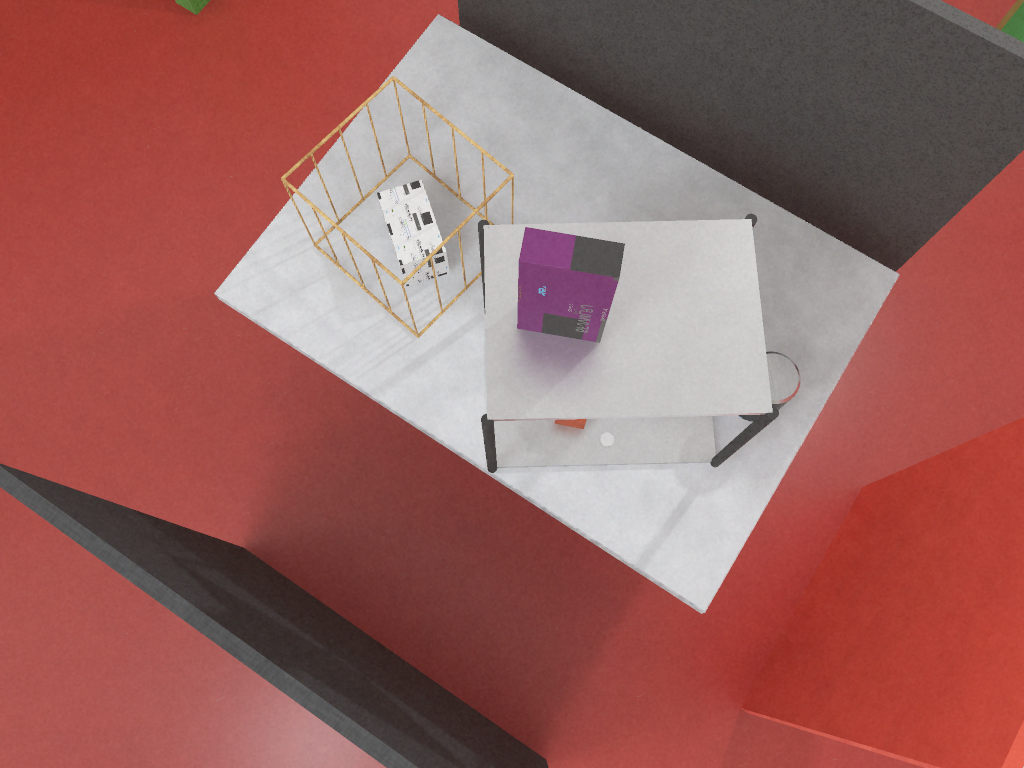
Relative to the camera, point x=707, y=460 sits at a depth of 4.2 feet.
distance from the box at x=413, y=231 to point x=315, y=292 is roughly 0.6 feet
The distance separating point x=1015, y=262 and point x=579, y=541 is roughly 4.6 feet.
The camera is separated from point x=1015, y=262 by 7.8 feet.
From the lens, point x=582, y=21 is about 4.6 feet away.
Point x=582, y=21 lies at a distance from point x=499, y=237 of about 1.8 feet.
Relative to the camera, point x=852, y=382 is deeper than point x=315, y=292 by 3.1 feet.
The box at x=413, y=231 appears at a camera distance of 4.2 feet.
